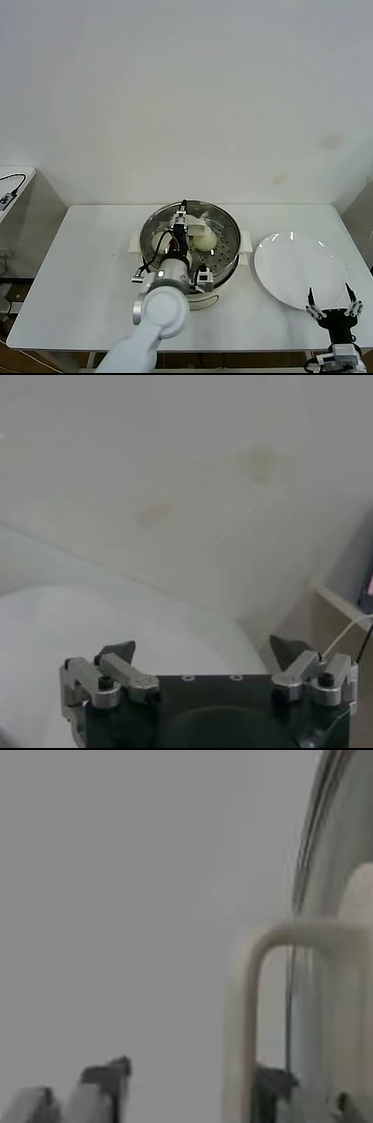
Query: What is the distance between the camera and the spot at column 208, row 993?
Result: around 53.0 centimetres
Query: Tell me how far it is between the spot at column 22, row 861 and the spot at column 191, row 995.
Result: around 17.5 centimetres
Query: Tell me if the spot at column 75, row 827 is nearer to the camera than 80 centimetres. Reply YES or NO.
Result: YES
Query: Quick sanity check: the spot at column 22, row 861 more than 25 centimetres out from the camera? Reply YES or NO.
Result: YES
Query: Estimate depth: the spot at column 36, row 817.
Result: around 50.6 centimetres
Query: distance from camera to the spot at column 191, row 995?
Result: around 52.8 centimetres
Query: Estimate the distance between the camera and the spot at column 179, row 774.
Result: around 51.8 centimetres
